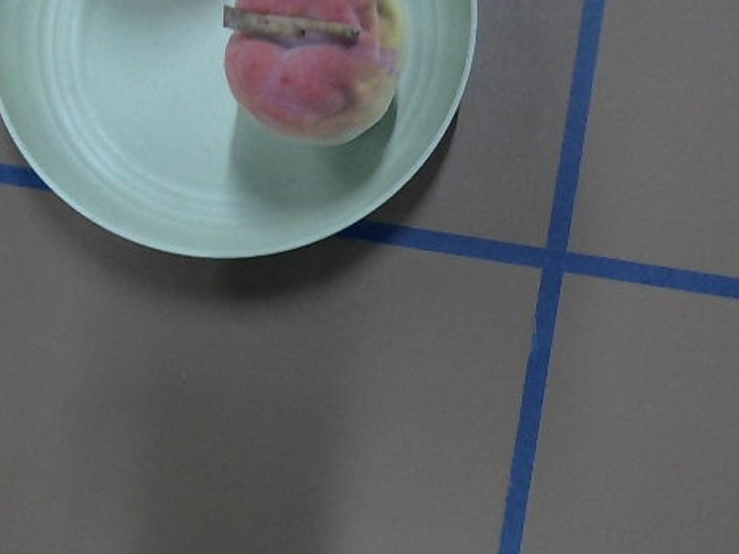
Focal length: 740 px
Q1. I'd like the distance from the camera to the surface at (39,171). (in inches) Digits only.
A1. 12.9

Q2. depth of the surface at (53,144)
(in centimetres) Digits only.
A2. 34.3

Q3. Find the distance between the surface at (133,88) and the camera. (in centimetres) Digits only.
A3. 35.7

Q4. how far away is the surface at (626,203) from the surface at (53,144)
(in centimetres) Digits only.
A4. 27.4

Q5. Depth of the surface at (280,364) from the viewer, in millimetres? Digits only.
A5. 355

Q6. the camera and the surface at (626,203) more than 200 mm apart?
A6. yep

